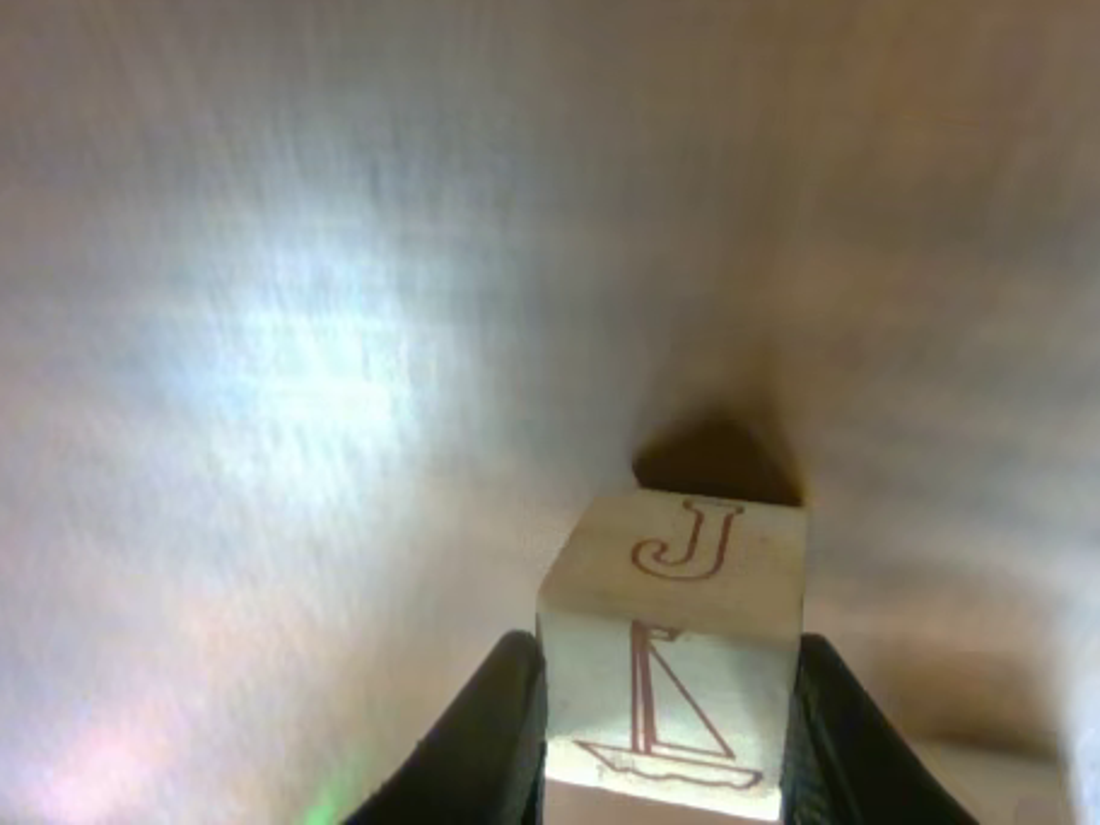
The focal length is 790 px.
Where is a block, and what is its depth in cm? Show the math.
Pixel: (674, 587)
Endpoints: (539, 636), (795, 665)
Apparent size = sqrt((795 - 539)^2 + (665 - 636)^2) = 258 px
Real size ≈ 2.7 cm
Distance from the camera = focal length * real size / apparent size = 790 * 2.7 / 258 = 8.3 cm
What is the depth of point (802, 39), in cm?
7.8
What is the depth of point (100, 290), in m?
0.13
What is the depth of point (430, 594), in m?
0.15
